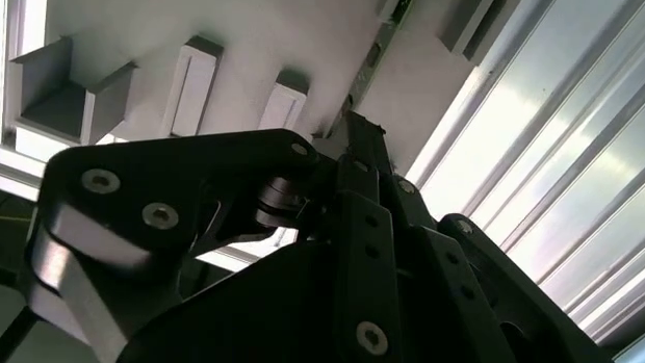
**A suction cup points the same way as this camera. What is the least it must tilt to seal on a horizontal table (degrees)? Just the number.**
33

